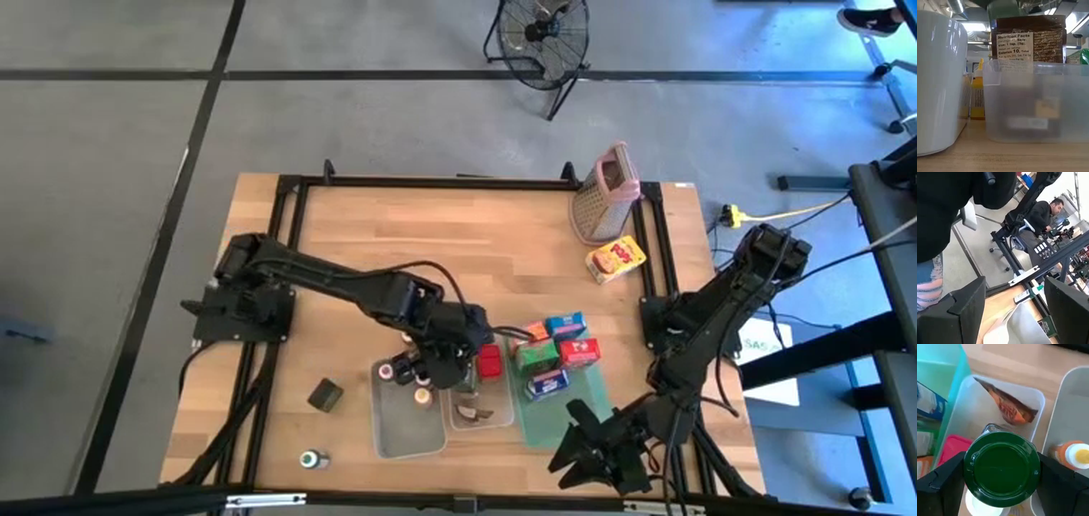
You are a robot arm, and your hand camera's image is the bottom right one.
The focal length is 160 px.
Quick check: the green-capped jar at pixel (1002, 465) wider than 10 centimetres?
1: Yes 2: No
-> 2
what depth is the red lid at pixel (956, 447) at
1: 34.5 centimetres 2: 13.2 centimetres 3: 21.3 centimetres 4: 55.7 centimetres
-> 3
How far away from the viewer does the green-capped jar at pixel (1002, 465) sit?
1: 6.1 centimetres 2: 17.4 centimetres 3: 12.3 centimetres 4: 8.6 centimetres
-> 4
